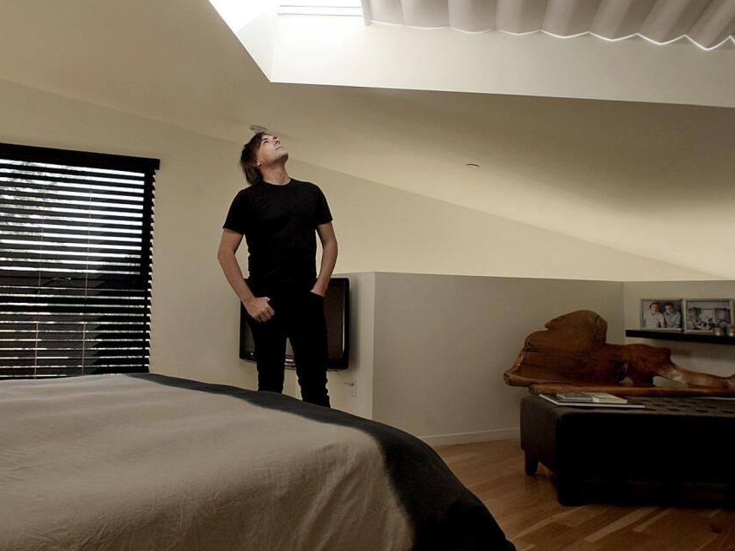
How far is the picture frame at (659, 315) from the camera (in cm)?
408.6
